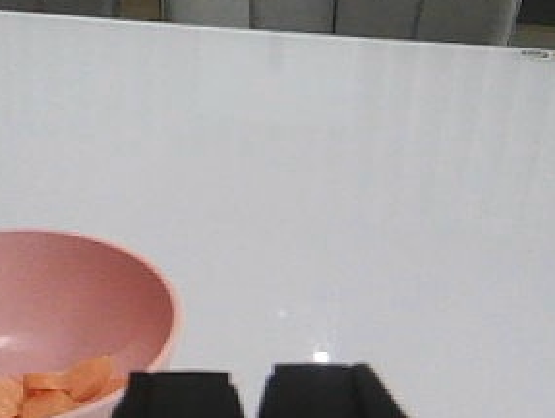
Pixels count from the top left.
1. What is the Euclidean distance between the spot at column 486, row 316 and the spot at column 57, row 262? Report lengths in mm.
219 mm
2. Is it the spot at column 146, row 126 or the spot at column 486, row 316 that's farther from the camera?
the spot at column 146, row 126
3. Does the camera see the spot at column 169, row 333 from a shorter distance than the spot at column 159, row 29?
yes
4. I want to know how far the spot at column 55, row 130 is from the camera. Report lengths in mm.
665 mm
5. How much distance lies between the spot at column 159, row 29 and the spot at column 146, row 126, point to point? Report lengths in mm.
239 mm
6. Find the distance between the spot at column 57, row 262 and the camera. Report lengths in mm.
419 mm
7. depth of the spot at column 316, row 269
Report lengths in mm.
521 mm
